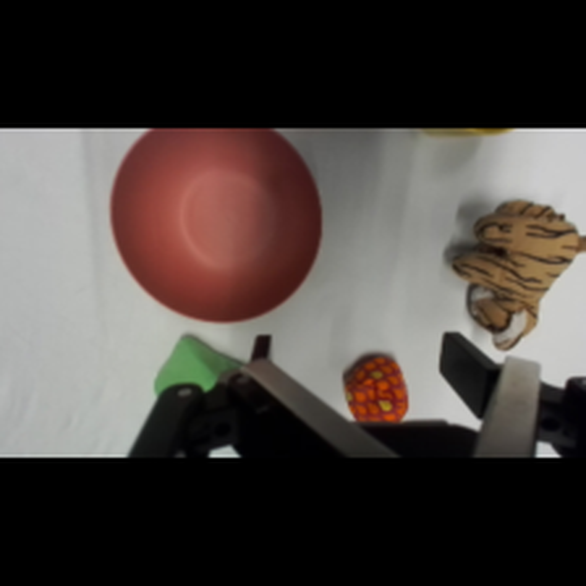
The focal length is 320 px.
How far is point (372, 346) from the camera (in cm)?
36.2
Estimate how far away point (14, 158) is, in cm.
29.4
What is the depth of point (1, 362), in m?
0.35
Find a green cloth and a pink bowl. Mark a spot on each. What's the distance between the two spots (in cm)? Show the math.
Green cloth: pixel (192, 362), depth ≈ 32.7 cm
Pink bowl: pixel (215, 223), depth ≈ 31.5 cm
Gap across the image ≈ 14.3 cm
Depth gap = 32.7 − 31.5 = 1.2 cm
Straight-line distance = √(gap across the image² + depth gap²) = √(14.3² + 1.2²) = 14.4 cm
